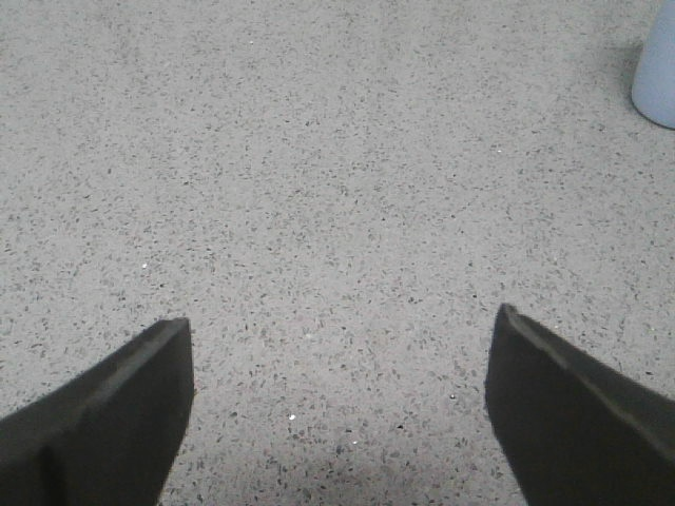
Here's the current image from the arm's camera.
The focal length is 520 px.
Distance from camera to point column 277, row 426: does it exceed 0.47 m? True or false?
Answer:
False.
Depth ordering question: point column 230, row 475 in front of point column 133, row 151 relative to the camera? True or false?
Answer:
True.
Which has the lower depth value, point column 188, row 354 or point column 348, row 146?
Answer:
Point column 188, row 354 is closer to the camera.
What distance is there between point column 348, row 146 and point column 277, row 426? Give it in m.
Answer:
I get 0.178 m.
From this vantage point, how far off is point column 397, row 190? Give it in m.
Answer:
Roughly 0.314 m from the viewpoint.
